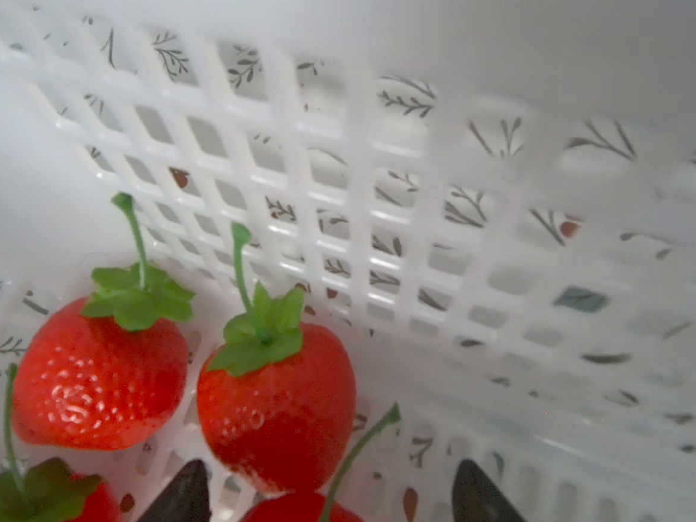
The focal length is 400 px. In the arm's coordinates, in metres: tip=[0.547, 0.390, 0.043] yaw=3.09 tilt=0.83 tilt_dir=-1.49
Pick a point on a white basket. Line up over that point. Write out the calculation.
White basket: pixel (337, 183)
Spot straight below the gripper: (339, 482)
Error right in the picture: about 0.005 m
Error up in the picture: about 0.052 m
Picture right, in the arm's axes = (cos(yaw), sin(yaw)) = (cos(3.09), sin(3.09)) = (-0.999, 0.052)
Picture up, in the arm's axes = (-sin(yaw), cos(yaw)) = (-0.052, -0.999)
Move = error right * picture right + error up * picture up = 0.005 * (-0.999, 0.052) + 0.052 * (-0.052, -0.999) = (-0.008, -0.052) m
New position = tip + move = (0.547, 0.390) + (-0.008, -0.052) = (0.539, 0.338) m
Length of the move = sqrt((-0.008)^2 + (-0.052)^2) = 0.053 m
Lined up already (within 0.02 m)? 0.053 >= 0.02, so no
